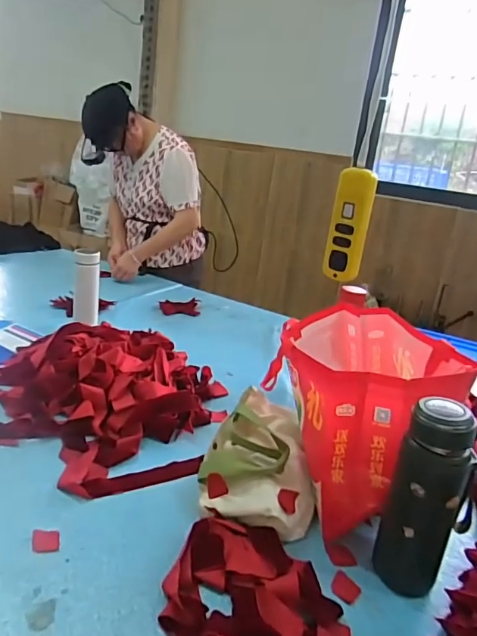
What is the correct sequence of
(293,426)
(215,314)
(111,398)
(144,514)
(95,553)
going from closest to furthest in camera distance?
(95,553) → (144,514) → (293,426) → (111,398) → (215,314)

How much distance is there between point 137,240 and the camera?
1.802 m

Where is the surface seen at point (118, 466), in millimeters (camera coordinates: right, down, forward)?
(-200, 247, 803)

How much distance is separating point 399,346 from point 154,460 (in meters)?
0.485

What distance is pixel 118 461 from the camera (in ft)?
2.681

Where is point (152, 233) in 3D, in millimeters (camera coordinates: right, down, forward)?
(-328, -327, 1780)

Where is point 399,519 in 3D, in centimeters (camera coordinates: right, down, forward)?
(20.2, 25.2, 61.2)

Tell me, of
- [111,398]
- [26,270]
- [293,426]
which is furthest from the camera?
[26,270]

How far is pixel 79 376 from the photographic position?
0.945 m

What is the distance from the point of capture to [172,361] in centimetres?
111.8

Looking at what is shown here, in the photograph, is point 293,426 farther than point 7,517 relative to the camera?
Yes

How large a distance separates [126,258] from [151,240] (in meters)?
0.133

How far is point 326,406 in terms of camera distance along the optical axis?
68.8 cm

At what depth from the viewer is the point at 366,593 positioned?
62.6 cm

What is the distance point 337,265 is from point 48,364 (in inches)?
24.76

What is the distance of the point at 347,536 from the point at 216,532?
191 millimetres

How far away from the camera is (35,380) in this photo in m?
0.965

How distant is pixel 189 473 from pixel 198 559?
172 millimetres

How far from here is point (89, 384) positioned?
0.926 m

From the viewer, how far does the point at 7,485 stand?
730mm

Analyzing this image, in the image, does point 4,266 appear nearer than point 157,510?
No

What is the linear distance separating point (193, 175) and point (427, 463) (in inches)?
53.70

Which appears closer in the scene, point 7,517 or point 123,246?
point 7,517
